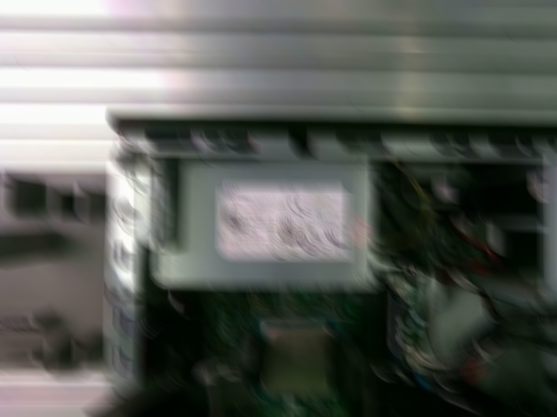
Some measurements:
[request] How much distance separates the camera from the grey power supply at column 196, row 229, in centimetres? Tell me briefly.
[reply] Roughly 21.1 cm from the viewpoint.
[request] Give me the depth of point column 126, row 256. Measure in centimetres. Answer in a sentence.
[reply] It's 19.7 cm away.
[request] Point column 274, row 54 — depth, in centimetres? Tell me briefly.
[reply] Maybe 37.0 cm.
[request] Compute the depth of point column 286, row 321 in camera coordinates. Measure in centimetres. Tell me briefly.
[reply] About 15.5 cm from the camera.
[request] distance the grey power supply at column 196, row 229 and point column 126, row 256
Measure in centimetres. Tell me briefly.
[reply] About 4.2 cm, straight-line.
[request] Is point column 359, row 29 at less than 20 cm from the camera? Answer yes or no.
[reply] No.
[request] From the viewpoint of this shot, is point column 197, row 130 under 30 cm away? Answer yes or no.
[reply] Yes.
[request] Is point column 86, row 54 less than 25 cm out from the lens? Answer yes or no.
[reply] No.
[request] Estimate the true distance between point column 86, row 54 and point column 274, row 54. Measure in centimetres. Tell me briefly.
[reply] Looks like 20.4 cm.
